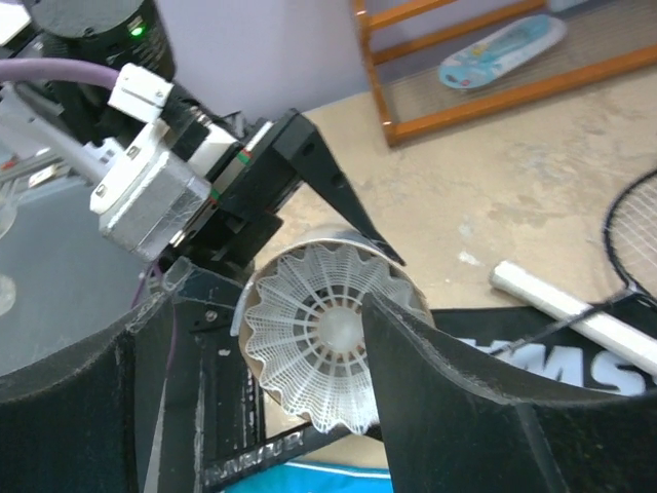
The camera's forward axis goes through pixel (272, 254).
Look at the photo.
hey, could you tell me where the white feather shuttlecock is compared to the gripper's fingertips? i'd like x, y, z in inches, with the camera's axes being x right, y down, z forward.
(0.5, 0.7, 0.4)

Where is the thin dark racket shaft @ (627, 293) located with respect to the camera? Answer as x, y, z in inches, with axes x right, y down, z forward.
(12.0, 1.3, 14.9)

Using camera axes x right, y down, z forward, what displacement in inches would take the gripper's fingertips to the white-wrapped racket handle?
(11.2, 1.9, 8.9)

